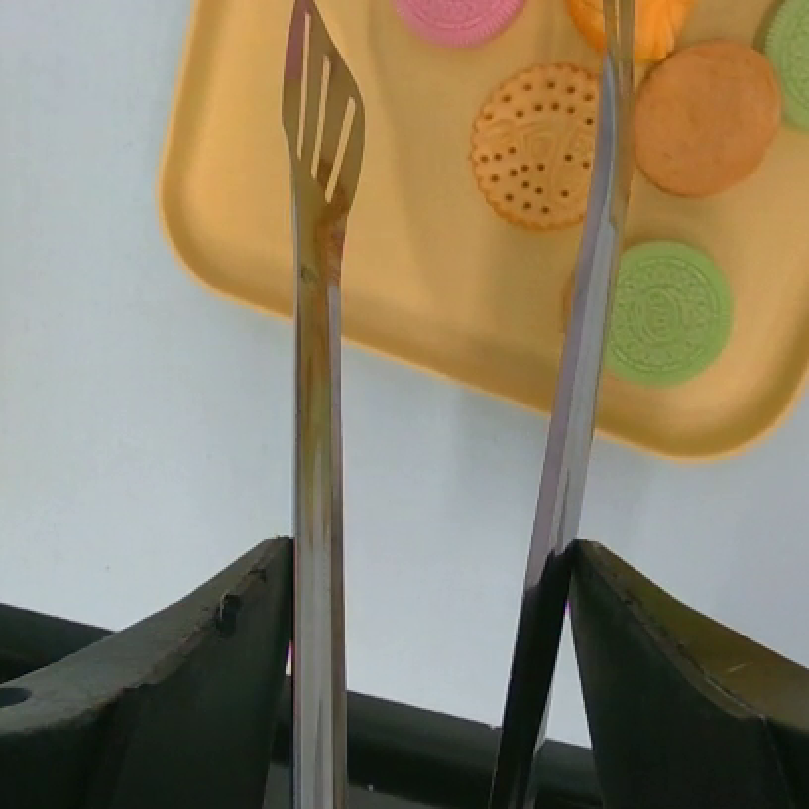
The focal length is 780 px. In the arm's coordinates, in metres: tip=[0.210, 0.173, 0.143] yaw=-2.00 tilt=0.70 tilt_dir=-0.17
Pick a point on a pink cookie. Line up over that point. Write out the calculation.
Pink cookie: at (453, 14)
Spot straight below the gripper: (512, 436)
Offset right in the picture ≈ -0.018 m
Offset up in the picture ≈ 0.131 m
Picture right, in the arm's axes = (cos(yaw), sin(yaw)) = (cos(-2.00), sin(-2.00)) = (-0.416, -0.909)
Picture up, in the arm's axes = (-sin(yaw), cos(yaw)) = (0.909, -0.416)
Move = offset right * picture right + offset up * picture up = -0.018 * (-0.416, -0.909) + 0.131 * (0.909, -0.416) = (0.127, -0.038) m
Target = tip + move = (0.210, 0.173) + (0.127, -0.038) = (0.337, 0.135) m
Length of the move = sqrt(0.127^2 + (-0.038)^2) = 0.133 m
Lined up before moving (within 0.02 m)? 0.133 >= 0.02, so no
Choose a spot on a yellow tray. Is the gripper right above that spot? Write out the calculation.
Yellow tray: at (457, 292)
Spot straight below the gripper: (512, 436)
Offset right in the picture ≈ -0.019 m
Offset up in the picture ≈ 0.049 m
Picture right, in the arm's axes = (cos(yaw), sin(yaw)) = (cos(-2.00), sin(-2.00)) = (-0.416, -0.909)
Picture up, in the arm's axes = (-sin(yaw), cos(yaw)) = (0.909, -0.416)
Move = offset right * picture right + offset up * picture up = -0.019 * (-0.416, -0.909) + 0.049 * (0.909, -0.416) = (0.052, -0.003) m
Target = tip + move = (0.210, 0.173) + (0.052, -0.003) = (0.262, 0.170) m
Length of the move = sqrt(0.052^2 + (-0.003)^2) = 0.052 m
Lined up (within 0.02 m)? 0.052 >= 0.02, so no
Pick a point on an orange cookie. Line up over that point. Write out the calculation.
Orange cookie: at (708, 108)
Spot straight below the gripper: (512, 436)
Offset right in the picture ≈ 0.057 m
Offset up in the picture ≈ 0.102 m
Picture right, in the arm's axes = (cos(yaw), sin(yaw)) = (cos(-2.00), sin(-2.00)) = (-0.416, -0.909)
Picture up, in the arm's axes = (-sin(yaw), cos(yaw)) = (0.909, -0.416)
Move = offset right * picture right + offset up * picture up = 0.057 * (-0.416, -0.909) + 0.102 * (0.909, -0.416) = (0.069, -0.094) m
Target = tip + move = (0.210, 0.173) + (0.069, -0.094) = (0.279, 0.079) m
Length of the move = sqrt(0.069^2 + (-0.094)^2) = 0.117 m
Lined up before moving (within 0.02 m)? 0.117 >= 0.02, so no
